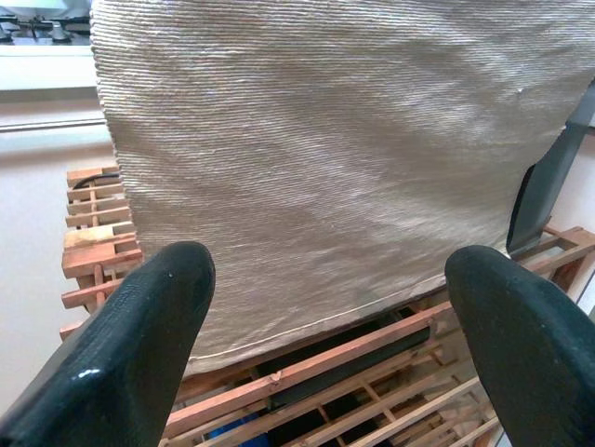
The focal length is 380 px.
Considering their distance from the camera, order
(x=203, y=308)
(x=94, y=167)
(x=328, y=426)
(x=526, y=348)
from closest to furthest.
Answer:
(x=526, y=348) < (x=203, y=308) < (x=328, y=426) < (x=94, y=167)

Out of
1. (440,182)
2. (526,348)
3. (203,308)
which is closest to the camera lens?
(526,348)

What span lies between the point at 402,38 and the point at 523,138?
152 mm

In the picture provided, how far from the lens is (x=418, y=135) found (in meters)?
0.238

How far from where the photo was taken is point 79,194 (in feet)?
1.861

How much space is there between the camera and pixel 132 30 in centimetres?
15.4

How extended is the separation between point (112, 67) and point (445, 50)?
0.172 metres

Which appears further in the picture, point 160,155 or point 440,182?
point 440,182

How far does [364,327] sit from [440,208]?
123 mm

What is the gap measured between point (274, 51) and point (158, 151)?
7.2 centimetres

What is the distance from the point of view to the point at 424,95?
0.223m

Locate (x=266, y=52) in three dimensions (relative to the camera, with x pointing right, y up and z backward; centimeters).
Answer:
(-1.6, 7.8, -17.4)

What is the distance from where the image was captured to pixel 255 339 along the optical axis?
26.6 centimetres

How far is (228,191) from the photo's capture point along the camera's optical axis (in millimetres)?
202

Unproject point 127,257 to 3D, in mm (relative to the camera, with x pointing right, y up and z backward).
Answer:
(-185, -36, -402)

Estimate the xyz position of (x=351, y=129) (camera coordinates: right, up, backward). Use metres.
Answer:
(0.029, 0.053, -0.215)

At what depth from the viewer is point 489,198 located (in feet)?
1.064

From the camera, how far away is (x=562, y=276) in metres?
0.516

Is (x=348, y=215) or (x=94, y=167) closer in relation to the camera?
(x=348, y=215)

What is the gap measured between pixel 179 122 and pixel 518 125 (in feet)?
0.780

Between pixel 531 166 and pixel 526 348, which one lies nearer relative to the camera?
pixel 526 348

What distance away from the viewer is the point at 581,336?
61mm

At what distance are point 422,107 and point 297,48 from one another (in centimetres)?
9.0
